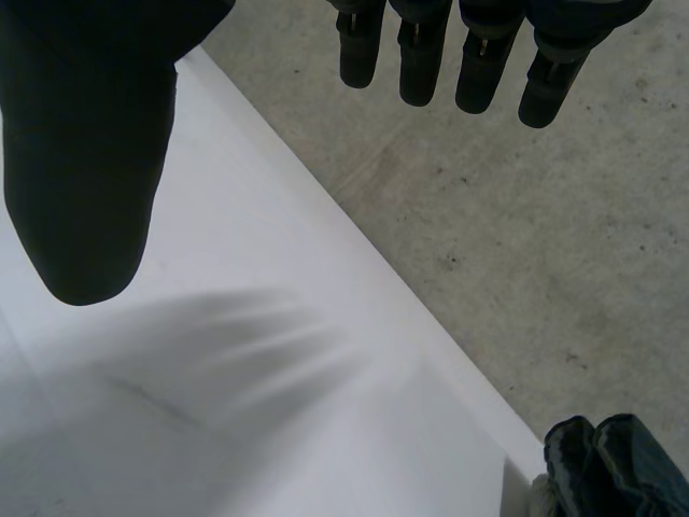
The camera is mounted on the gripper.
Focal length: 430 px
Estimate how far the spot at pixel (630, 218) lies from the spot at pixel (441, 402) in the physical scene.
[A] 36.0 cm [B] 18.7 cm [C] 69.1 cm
A
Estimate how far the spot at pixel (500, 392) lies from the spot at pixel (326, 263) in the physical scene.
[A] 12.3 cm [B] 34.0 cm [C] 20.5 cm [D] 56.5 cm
B
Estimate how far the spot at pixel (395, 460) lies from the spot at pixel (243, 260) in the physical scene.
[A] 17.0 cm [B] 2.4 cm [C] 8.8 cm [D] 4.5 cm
A
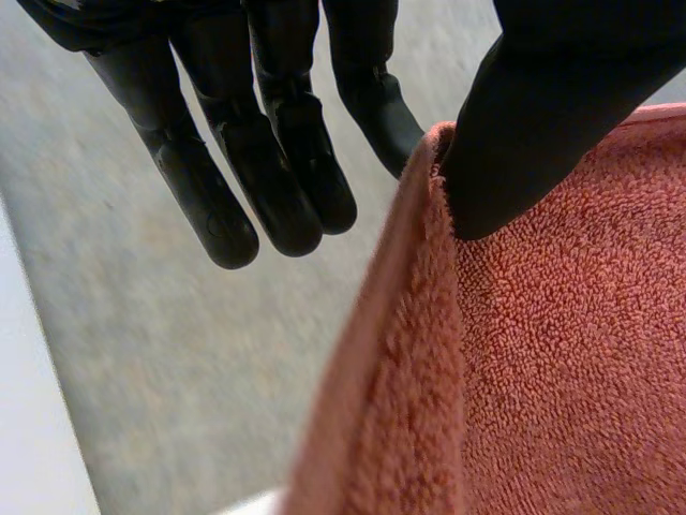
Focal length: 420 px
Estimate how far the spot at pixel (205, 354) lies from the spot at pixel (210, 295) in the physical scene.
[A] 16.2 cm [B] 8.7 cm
B
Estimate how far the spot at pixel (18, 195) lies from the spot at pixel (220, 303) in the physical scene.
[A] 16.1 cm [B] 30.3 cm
B
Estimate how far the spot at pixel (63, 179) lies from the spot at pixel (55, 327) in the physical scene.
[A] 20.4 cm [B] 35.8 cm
A
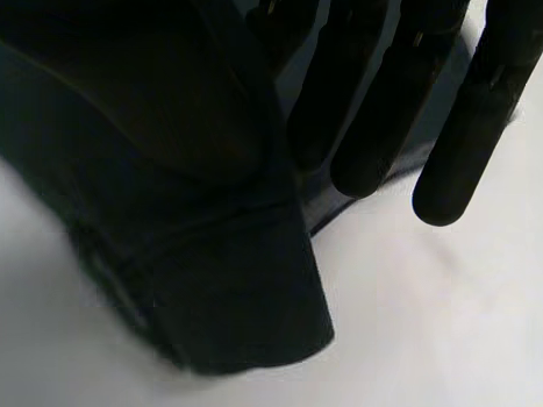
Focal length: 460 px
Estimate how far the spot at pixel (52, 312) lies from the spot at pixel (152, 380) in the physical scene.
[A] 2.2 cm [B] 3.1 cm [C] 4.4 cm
C
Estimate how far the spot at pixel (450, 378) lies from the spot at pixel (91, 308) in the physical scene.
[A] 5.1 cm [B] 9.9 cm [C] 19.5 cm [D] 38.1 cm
C
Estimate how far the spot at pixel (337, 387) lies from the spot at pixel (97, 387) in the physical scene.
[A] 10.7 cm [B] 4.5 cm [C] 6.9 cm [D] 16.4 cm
A
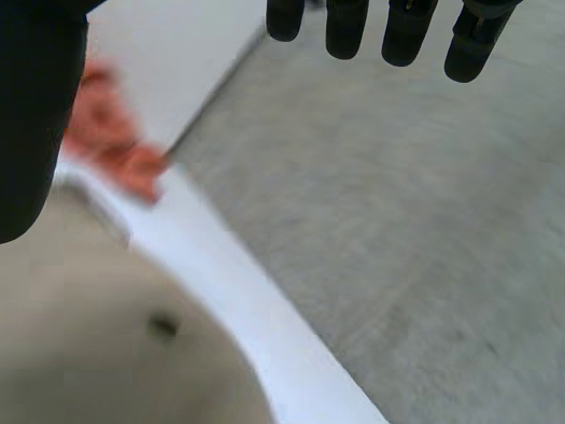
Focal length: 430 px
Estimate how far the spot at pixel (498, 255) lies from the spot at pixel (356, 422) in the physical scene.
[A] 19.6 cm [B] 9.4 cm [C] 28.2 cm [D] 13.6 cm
C
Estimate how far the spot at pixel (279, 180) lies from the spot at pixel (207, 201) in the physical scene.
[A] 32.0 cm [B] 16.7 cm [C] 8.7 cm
B
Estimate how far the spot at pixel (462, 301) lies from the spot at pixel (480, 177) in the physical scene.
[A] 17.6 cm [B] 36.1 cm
A
